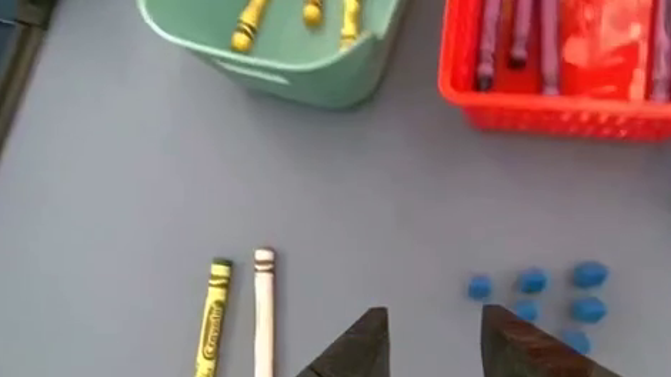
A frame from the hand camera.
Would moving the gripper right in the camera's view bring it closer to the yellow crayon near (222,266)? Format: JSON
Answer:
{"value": "no"}
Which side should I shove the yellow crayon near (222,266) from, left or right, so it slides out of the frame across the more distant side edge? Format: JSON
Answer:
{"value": "left"}
